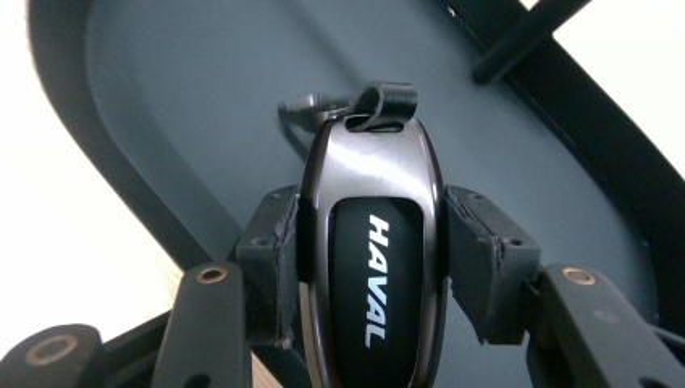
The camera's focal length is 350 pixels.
Query: Say whether pixel x=84, y=194 sits closer to the lens than pixel x=319, y=160 does.
Result: no
Query: Point to the tray.
Result: x=201, y=97
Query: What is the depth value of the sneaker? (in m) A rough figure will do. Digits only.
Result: not in frame
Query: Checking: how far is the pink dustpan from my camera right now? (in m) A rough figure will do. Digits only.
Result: no pink dustpan visible
Query: Can you tell how far the key fob is from the camera? (in m) A rough figure will do. Digits only.
Result: 0.08
